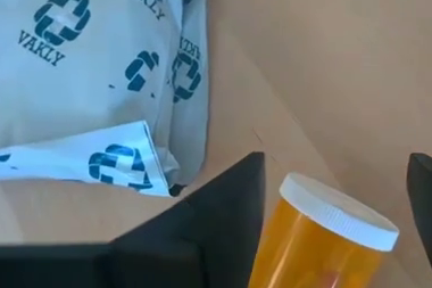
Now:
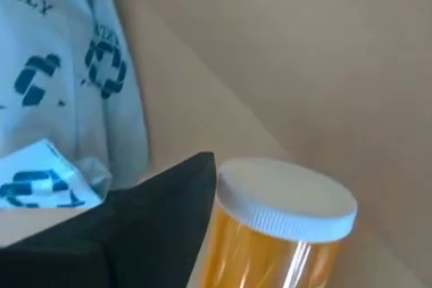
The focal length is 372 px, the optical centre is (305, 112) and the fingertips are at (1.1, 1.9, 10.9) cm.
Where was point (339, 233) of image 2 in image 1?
[384, 246]
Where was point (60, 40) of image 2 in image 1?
[163, 43]
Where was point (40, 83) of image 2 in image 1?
[143, 74]
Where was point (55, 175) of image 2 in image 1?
[138, 155]
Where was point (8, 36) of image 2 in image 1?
[129, 30]
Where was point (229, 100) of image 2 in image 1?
[288, 125]
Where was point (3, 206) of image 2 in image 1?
[83, 175]
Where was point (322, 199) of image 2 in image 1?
[370, 215]
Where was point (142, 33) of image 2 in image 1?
[221, 56]
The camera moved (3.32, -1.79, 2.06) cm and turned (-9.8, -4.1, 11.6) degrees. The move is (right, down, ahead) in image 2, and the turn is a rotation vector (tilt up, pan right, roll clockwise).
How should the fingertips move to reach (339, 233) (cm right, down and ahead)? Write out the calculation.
Match in image 1: (384, 246)
Lens distortion: small
Without the rotation = (384, 246) rotated by (9.8, 4.1, -11.6) degrees = (427, 159)
Disparity in x = 427 - 339 = 88 px
Pixels from centre = 427 - 305 = 122 px
Depth = (focal length · move right - pixels from centre · move ahead) / disparity = (372 · 3.32 - 122 · 2.06) / 88 = (1235.04 - 251.32) / 88 = 983.72 / 88 = 11.2 cm
Right of the camera = (x - centre x) · depth / focal length = (339 - 305) · 11.2 / 372 = 1.0 cm
Down from the camera = (y - centre y) · depth / focal length = (233 - 112) · 11.2 / 372 = 3.6 cm
From the fingertips = (right, down, depth) - fingertips = (1.0, 3.6, 11.2) - (1.1, 1.9, 10.9) = (-0.1, 1.7, 0.3) cm
Between the fingers? no
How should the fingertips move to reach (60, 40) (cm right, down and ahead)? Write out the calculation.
Match in image 1: (163, 43)
Lens distortion: small
Without the rotation = (163, 43) rotated by (9.8, 4.1, -11.6) degrees = (170, 6)
Disparity in x = 170 - 60 = 110 px
Pixels from centre = 170 - 305 = -135 px
Depth = (focal length · move right - pixels from centre · move ahead) / disparity = (372 · 3.32 - (-135) · 2.06) / 110 = (1235.04 - (-278.1)) / 110 = 1513.14 / 110 = 13.8 cm
Right of the camera = (x - centre x) · depth / focal length = (60 - 305) · 13.8 / 372 = -9.1 cm
Down from the camera = (y - centre y) · depth / focal length = (40 - 112) · 13.8 / 372 = -2.7 cm
From the fingertips = (right, down, depth) - fingertips = (-9.1, -2.7, 13.8) - (1.1, 1.9, 10.9) = (-10.2, -4.6, 2.9) cm
Between the fingers? no
